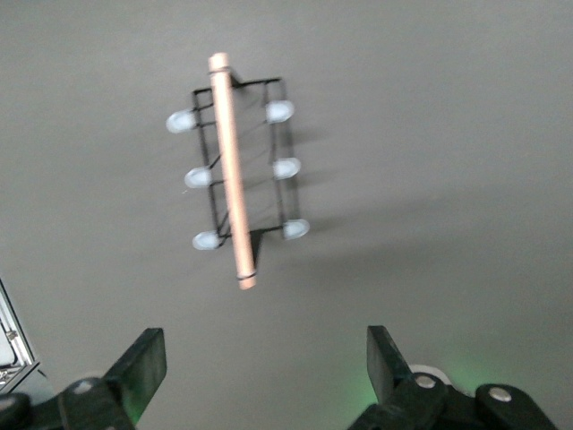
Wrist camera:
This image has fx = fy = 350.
[request] Shift needed to aim at the cup holder near [231, 171], excluding any forward motion?
A: left by 5.1 centimeters and down by 9.4 centimeters
B: left by 5.1 centimeters and up by 9.4 centimeters
C: right by 5.1 centimeters and up by 9.4 centimeters
D: right by 5.1 centimeters and down by 9.4 centimeters
[reply] B
[request] How far does the hand need to go straight ahead to be even with the cup holder near [231, 171]?
A: 20.9 centimeters
B: 9.9 centimeters
C: 2.2 centimeters
D: 4.7 centimeters
[reply] A
